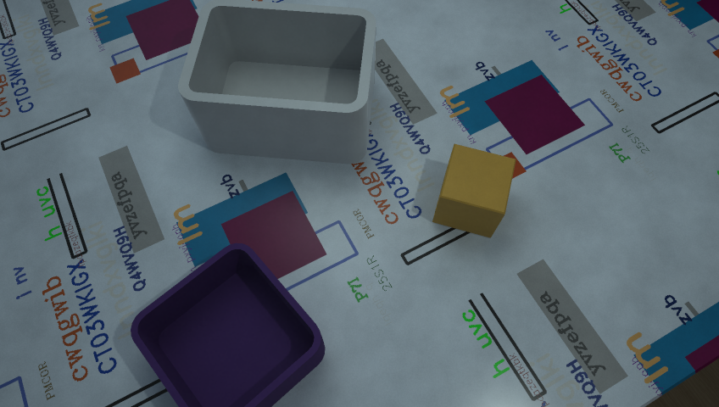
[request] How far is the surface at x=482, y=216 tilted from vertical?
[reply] 0 degrees.
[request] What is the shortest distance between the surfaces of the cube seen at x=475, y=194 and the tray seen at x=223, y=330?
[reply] 12.3 cm.
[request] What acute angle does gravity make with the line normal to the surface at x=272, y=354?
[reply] 0 degrees.
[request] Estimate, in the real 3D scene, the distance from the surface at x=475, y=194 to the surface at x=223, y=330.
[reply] 20.5 cm.
